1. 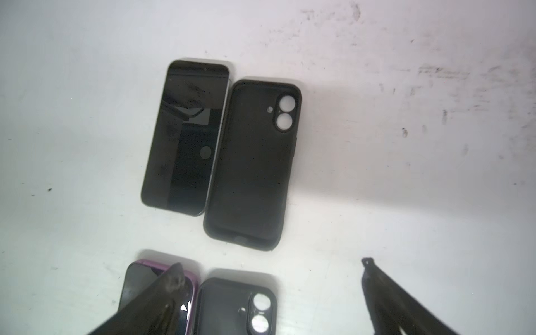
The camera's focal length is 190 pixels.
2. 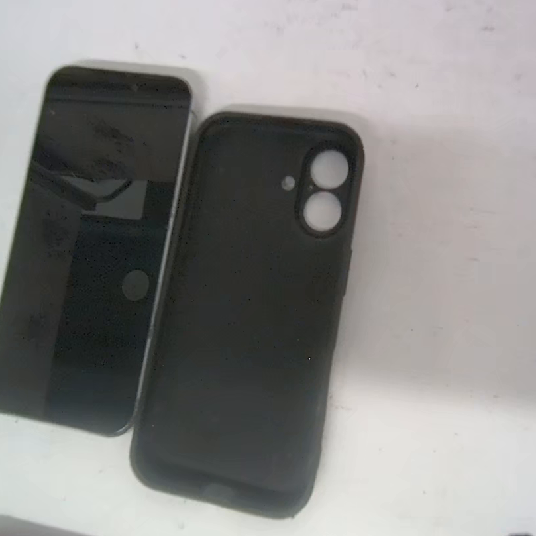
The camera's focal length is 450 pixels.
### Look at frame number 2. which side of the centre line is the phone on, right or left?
Left.

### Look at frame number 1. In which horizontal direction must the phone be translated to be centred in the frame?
Right.

